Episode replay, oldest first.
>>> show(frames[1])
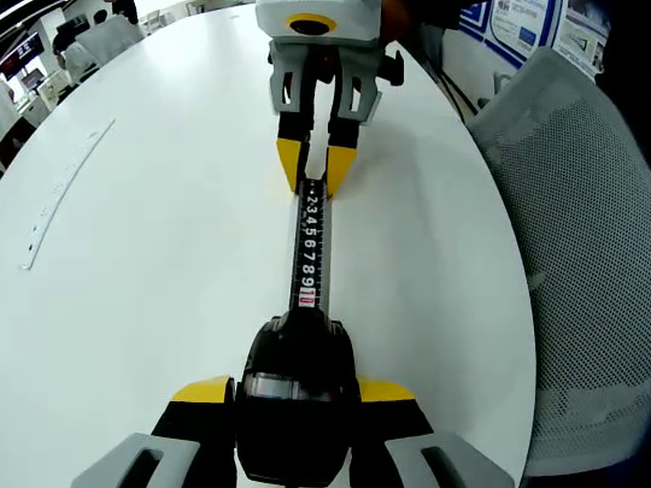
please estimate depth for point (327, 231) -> 19.9 cm
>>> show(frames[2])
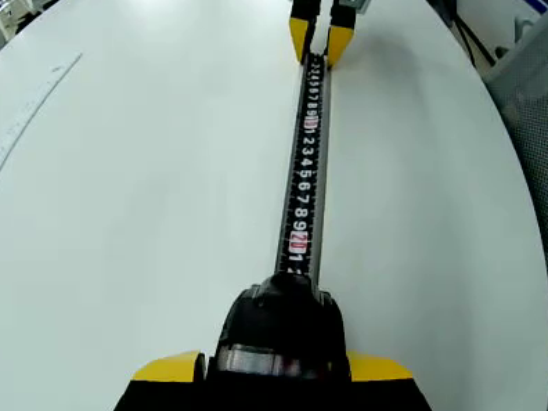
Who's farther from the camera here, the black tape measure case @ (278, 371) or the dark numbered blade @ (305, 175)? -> the dark numbered blade
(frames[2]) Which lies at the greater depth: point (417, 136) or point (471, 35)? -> point (471, 35)
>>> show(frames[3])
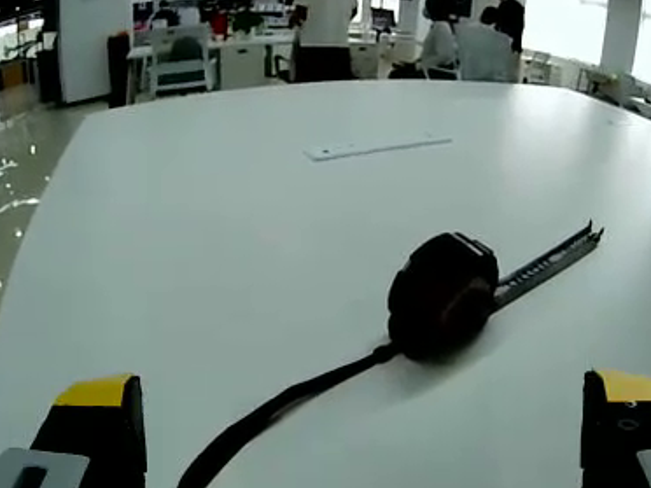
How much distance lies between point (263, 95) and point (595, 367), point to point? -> 92.9 cm
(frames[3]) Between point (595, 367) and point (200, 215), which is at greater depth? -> point (200, 215)
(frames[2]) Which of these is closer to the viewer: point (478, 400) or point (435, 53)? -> point (478, 400)
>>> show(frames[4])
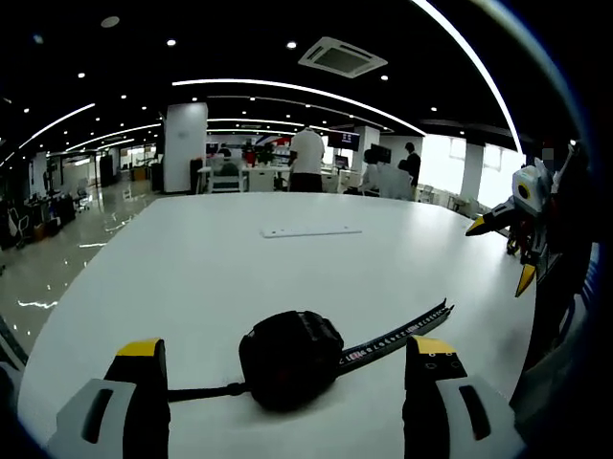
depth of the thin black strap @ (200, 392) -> 13.6 cm
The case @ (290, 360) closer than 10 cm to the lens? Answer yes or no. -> no
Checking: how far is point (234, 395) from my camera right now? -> 14.3 cm
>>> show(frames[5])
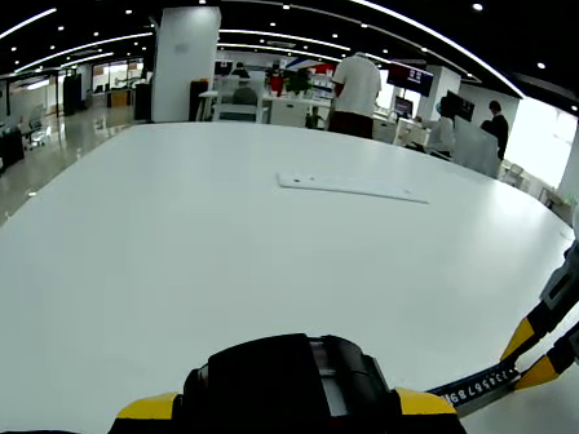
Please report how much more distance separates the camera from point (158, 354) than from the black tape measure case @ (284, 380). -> 7.9 cm
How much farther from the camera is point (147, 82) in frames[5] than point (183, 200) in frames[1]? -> 428.5 cm
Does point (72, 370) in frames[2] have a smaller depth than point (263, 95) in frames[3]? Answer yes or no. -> yes
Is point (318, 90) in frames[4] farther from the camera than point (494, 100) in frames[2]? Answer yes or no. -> yes
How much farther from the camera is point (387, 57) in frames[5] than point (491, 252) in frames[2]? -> 571.0 cm
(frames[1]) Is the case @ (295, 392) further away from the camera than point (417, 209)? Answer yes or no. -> no
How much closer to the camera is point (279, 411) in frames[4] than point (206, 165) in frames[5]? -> 33.5 cm
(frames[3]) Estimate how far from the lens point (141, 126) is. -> 70.5 cm
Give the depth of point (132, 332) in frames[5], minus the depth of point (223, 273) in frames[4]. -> -16.8 cm
